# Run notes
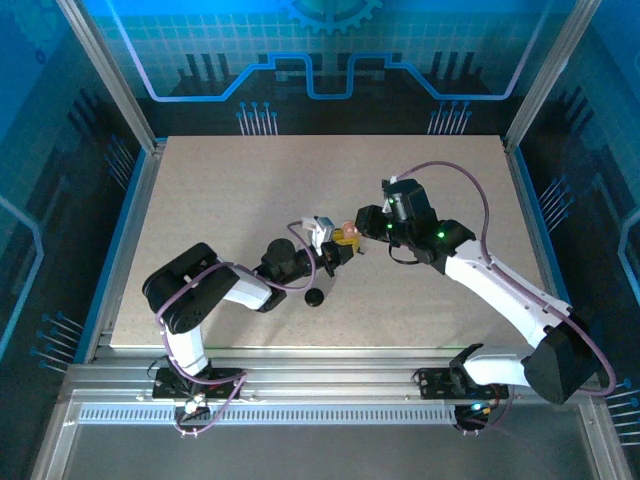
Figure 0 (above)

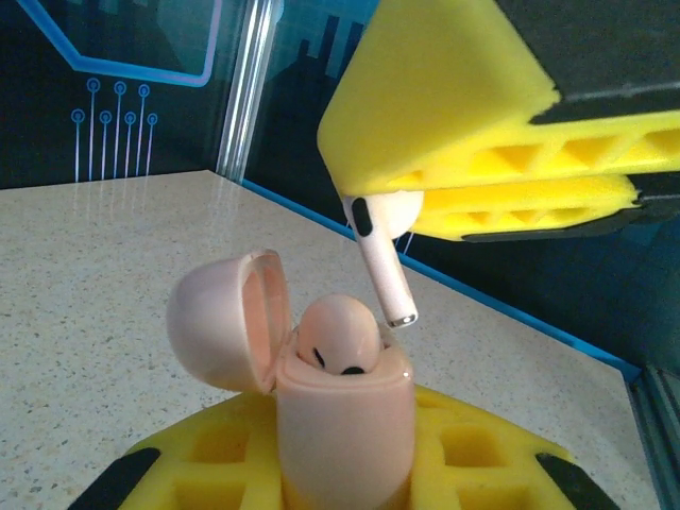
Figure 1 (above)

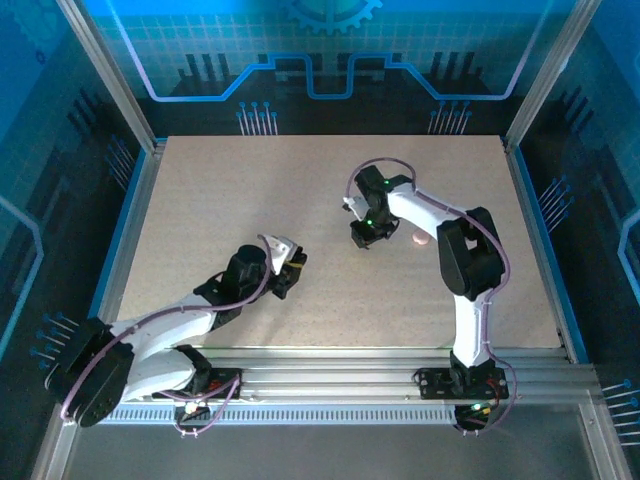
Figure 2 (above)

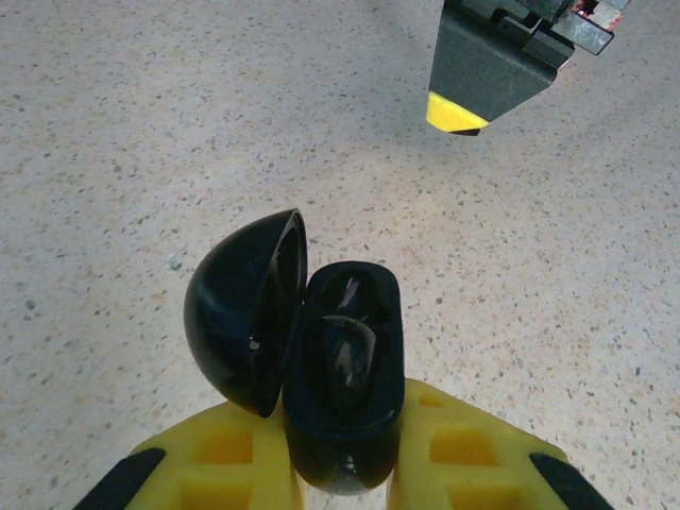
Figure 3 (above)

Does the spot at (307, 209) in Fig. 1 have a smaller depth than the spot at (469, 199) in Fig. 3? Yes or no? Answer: No.
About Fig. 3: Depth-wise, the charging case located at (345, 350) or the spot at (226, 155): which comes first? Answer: charging case located at (345, 350)
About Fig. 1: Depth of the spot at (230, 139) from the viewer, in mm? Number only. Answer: 740
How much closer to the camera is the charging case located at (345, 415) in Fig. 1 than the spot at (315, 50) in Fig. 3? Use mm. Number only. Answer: 262
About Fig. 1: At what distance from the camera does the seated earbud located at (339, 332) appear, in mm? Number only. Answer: 59
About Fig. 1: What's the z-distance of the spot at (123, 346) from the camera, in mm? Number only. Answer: 312
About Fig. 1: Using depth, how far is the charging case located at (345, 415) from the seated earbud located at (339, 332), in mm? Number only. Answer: 12
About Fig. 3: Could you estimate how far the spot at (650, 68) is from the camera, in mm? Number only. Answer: 374
